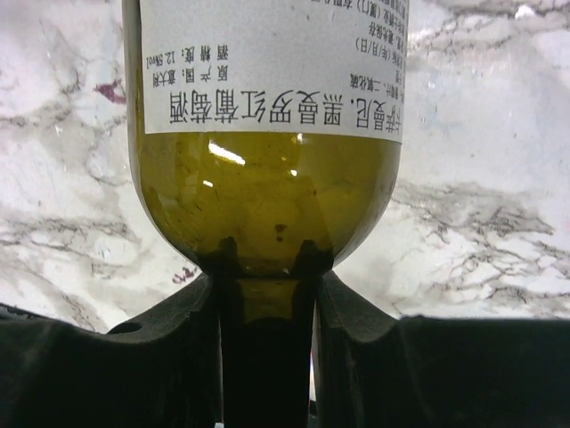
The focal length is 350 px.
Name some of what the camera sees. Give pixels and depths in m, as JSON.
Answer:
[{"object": "wine bottle", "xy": [268, 197], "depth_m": 0.089}]

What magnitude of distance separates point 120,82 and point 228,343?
17.9 cm

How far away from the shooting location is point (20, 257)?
0.279 metres

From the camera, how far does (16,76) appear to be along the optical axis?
0.716 feet

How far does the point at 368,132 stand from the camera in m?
0.095

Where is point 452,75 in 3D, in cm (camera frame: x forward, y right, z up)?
(18.9, 9.0, 7.7)

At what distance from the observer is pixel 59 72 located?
0.214m

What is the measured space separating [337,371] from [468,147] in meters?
0.179

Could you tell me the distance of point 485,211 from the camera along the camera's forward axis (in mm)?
218

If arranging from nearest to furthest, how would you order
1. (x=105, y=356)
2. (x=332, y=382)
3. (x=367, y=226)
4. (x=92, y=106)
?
(x=105, y=356)
(x=332, y=382)
(x=367, y=226)
(x=92, y=106)

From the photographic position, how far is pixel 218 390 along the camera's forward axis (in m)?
0.106

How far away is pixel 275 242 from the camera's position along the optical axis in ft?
0.305

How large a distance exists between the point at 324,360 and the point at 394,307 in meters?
0.175

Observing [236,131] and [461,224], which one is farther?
[461,224]

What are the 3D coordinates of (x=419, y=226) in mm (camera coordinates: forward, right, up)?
(227, 86, -7)

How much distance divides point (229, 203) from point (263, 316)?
4.0cm

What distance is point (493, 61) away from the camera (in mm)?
184

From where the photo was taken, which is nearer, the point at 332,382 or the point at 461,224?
the point at 332,382
